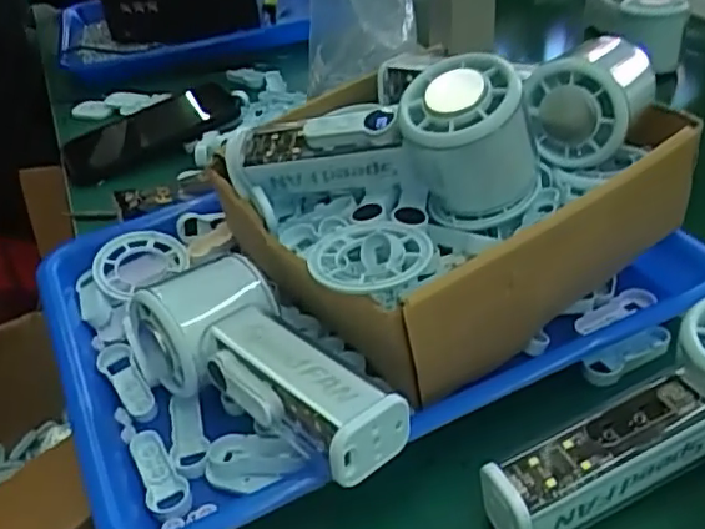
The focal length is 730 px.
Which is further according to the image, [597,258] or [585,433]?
[597,258]

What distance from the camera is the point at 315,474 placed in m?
0.302

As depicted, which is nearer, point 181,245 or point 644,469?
point 644,469

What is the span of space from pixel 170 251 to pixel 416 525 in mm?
243

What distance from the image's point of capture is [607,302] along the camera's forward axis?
0.388 meters

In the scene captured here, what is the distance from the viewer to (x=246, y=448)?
337 mm

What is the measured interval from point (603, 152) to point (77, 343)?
0.983ft

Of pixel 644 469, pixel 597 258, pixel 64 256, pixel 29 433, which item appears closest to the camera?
pixel 644 469

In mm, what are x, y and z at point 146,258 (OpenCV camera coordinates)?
(-132, -4, 467)

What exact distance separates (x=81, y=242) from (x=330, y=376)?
23.6 centimetres

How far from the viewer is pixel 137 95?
69.0 cm

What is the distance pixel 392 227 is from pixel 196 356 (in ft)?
0.367

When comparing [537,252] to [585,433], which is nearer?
[585,433]

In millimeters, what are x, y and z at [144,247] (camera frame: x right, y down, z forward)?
(-134, -11, 466)

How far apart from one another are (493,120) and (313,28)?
0.404m

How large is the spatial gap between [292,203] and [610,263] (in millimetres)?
173

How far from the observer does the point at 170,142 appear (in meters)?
0.598

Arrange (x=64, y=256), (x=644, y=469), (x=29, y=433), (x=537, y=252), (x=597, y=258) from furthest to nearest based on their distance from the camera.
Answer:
(x=29, y=433)
(x=64, y=256)
(x=597, y=258)
(x=537, y=252)
(x=644, y=469)

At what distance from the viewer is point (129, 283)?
17.35 inches

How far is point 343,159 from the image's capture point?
0.363 metres

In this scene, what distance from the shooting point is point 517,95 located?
31.9cm

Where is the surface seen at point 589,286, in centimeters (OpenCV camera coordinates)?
(12.3, 1.1, 37.6)

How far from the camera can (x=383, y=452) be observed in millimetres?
297
